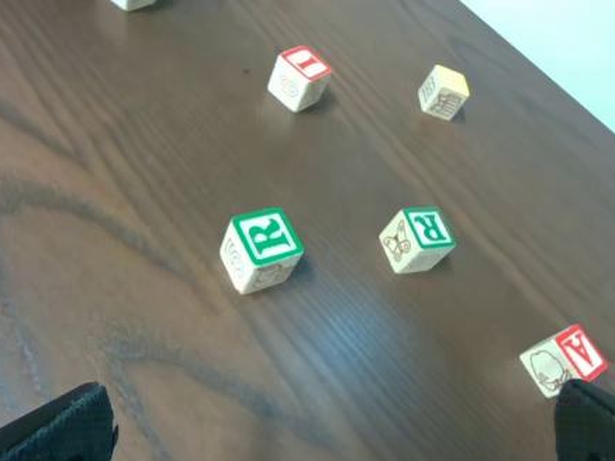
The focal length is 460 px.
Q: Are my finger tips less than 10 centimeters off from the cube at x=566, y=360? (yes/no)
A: No
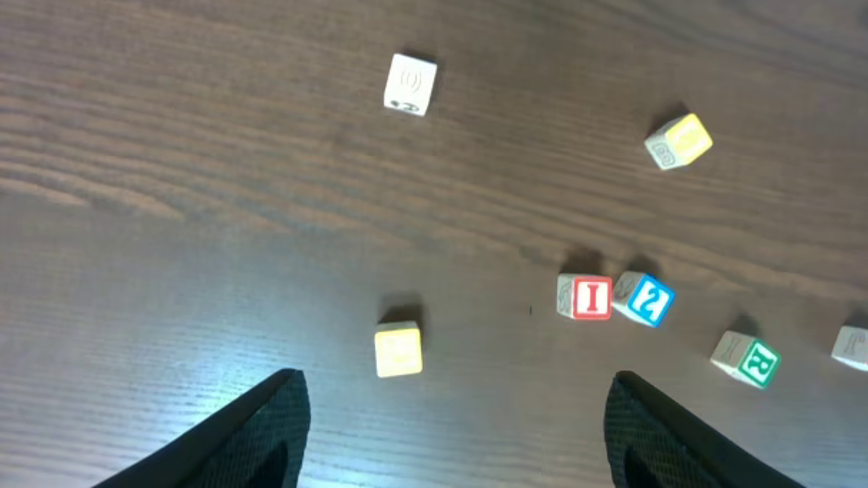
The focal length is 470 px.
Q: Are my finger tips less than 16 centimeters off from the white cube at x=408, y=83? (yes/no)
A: No
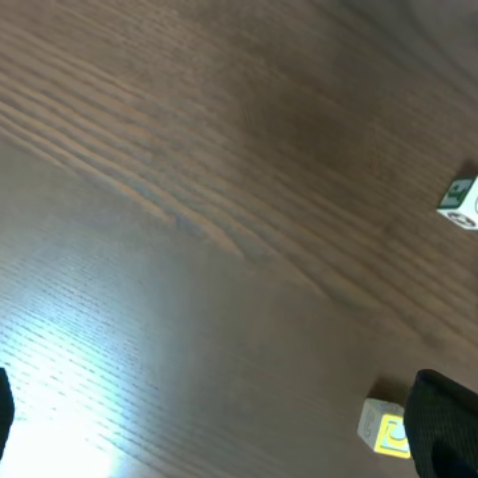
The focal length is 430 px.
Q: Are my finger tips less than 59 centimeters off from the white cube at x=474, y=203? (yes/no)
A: Yes
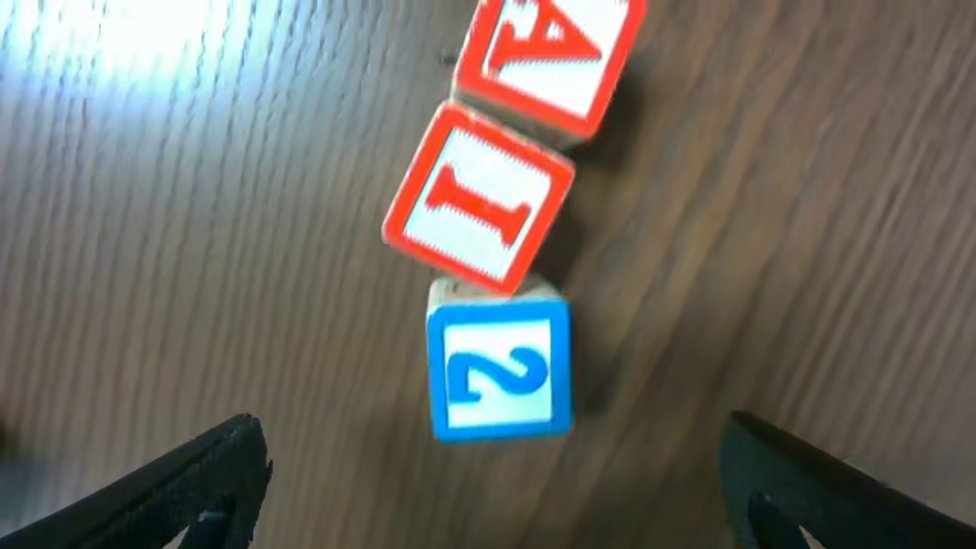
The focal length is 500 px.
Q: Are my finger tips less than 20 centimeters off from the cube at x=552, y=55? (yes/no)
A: Yes
